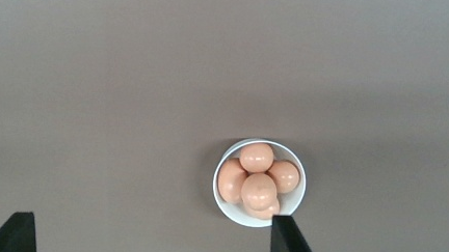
### Left or right: which way must the jaws travel to line up with the orange-brown egg at (283,171)?
right

### Left or right: which way must the jaws travel to line up with the bowl at (290,200)?
right

### Would a 20 centimeters advance of the TCP along its approach vector fall short of the bowl at (290,200)? (yes/no)
yes

### How much approach distance remains between the fingertips and the orange-brown egg at (283,171), in centimetres? Digits only.
33.3

